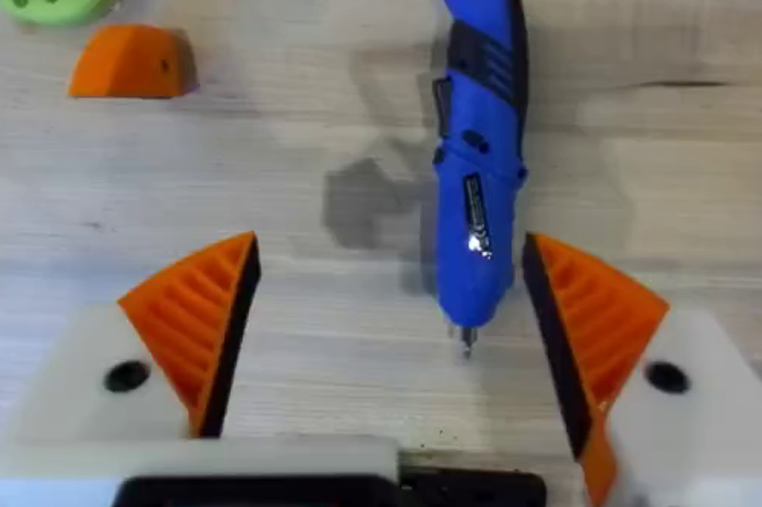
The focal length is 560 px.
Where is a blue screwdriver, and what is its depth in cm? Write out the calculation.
Location: (483, 86)
Endpoints: (435, 166), (524, 166)
Span in the image = 524 − 435 = 89 px
Actual span ≈ 5.1 cm
Distance from the camera = focal length × actual span / span in the image = 560 × 5.1 / 89 = 32.1 cm
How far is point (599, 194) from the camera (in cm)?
35.8
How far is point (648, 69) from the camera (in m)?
0.339
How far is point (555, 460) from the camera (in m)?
0.405
